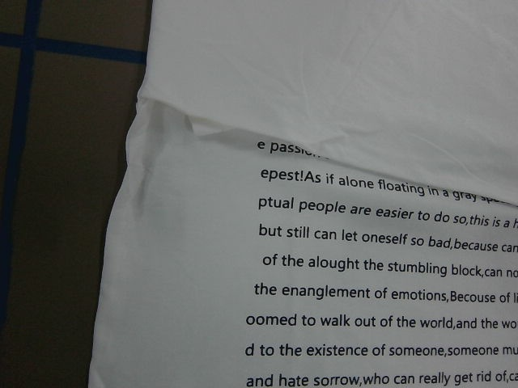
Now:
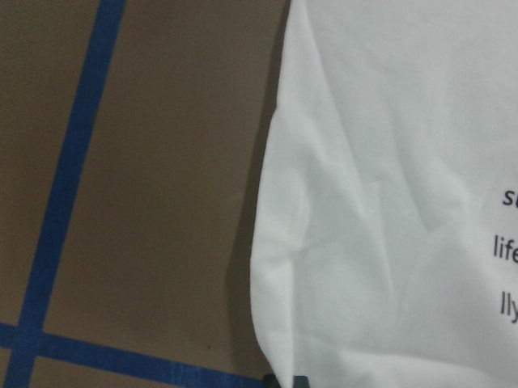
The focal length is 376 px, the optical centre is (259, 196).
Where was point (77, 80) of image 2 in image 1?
out of view
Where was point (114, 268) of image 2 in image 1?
out of view
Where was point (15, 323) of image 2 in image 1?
out of view
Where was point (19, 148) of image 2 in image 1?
out of view
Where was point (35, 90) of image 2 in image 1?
out of view
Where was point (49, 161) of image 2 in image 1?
out of view
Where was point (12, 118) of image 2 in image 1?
out of view
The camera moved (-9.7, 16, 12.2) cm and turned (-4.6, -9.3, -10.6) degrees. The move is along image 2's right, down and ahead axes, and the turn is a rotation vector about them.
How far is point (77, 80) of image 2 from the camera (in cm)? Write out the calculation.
Same point in image 1: out of view, so can't triangulate
Depth: about 15.4 cm
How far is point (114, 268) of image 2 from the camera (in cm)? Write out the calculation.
Same point in image 1: out of view, so can't triangulate
Depth: about 15.5 cm
